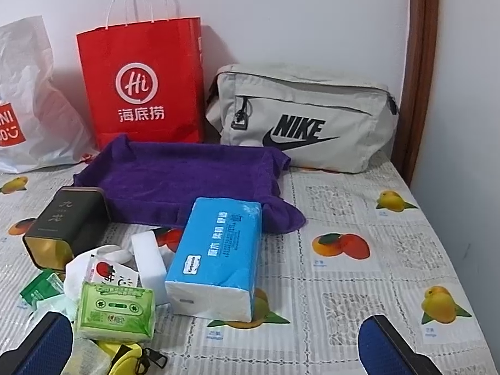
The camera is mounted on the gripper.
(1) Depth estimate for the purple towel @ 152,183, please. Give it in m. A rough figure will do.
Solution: around 0.59 meters
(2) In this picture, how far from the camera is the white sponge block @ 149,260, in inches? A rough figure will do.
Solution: around 15 inches
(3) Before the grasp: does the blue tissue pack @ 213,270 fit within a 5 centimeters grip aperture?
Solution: no
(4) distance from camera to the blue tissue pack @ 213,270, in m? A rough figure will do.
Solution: around 0.34 meters
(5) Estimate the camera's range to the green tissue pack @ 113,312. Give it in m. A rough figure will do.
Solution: around 0.30 meters
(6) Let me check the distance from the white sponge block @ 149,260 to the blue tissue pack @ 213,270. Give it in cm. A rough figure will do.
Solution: around 8 centimeters
